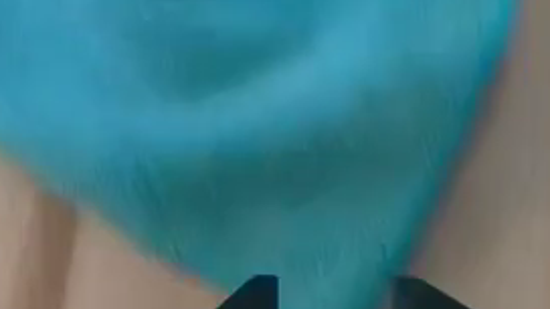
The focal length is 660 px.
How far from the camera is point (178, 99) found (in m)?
0.180

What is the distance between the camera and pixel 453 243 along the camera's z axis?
17.2cm

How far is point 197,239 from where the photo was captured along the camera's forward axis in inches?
6.84

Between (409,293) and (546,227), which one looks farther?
(546,227)

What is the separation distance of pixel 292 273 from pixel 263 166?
28 mm

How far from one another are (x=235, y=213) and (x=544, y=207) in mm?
81

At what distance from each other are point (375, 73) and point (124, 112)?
7.0 centimetres

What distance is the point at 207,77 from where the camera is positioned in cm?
18.0

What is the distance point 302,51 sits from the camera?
0.174 m

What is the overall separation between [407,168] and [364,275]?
1.14 inches

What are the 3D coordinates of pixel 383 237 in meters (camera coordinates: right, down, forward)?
(0.027, 0.021, 0.163)

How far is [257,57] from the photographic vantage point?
0.582 feet

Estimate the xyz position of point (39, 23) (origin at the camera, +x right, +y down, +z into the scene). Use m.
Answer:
(-0.071, -0.039, 0.201)

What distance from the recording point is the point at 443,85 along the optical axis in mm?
165

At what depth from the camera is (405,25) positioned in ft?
0.555

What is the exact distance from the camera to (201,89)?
18.0 cm

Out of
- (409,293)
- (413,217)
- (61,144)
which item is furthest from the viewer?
(61,144)

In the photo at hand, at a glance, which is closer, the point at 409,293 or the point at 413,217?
the point at 409,293

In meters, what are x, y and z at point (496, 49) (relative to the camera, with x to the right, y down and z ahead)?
(0.056, -0.026, 0.166)

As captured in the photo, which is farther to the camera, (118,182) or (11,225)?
(11,225)

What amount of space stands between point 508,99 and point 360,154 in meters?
0.048

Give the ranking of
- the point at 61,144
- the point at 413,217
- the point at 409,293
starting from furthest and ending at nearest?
the point at 61,144
the point at 413,217
the point at 409,293

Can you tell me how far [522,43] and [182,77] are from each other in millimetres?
95
